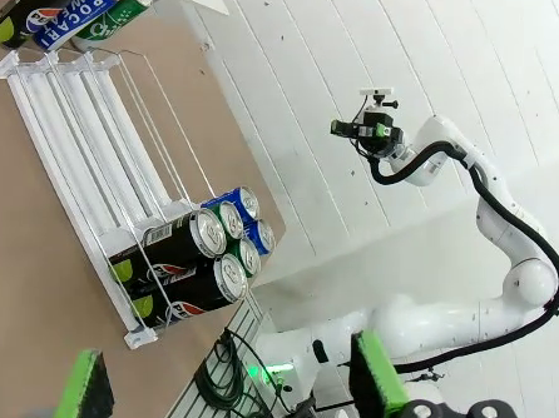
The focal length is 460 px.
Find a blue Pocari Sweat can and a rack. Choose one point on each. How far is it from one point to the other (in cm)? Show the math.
Blue Pocari Sweat can: at (258, 232), depth ≈ 62.2 cm
Rack: at (94, 155), depth ≈ 58.4 cm
Offset across the image ≈ 24.3 cm
Depth offset = 62.2 - 58.4 = 3.8 cm
Distance = √(offset across the image² + depth offset²) = √(24.3² + 3.8²) = 24.6 cm
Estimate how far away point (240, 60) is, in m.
2.07
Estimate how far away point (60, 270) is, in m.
0.47
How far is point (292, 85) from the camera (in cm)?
202.3
